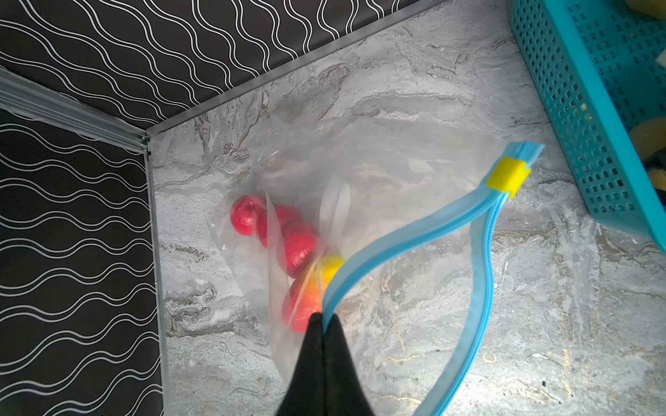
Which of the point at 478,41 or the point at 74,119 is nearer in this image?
the point at 478,41

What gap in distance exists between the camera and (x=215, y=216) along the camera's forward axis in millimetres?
402

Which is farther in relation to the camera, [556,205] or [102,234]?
[102,234]

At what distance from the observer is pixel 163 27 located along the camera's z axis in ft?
1.110

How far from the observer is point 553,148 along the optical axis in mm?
295

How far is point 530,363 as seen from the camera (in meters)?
0.266

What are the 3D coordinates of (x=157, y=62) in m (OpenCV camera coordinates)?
(-0.279, -0.203, 0.382)

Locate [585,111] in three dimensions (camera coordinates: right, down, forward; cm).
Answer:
(25.7, -7.7, 23.0)

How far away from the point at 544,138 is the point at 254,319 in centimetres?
46.5

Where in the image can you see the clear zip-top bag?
(360, 162)

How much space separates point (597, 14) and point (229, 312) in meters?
0.644

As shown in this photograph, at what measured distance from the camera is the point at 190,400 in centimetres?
36.0

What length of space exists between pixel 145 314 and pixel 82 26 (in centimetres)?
43.7

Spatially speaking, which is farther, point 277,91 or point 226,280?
point 277,91

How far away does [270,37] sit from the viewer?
1.286ft

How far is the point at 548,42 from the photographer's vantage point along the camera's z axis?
253 millimetres

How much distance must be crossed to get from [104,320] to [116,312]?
0.018m

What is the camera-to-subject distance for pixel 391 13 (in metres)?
0.397
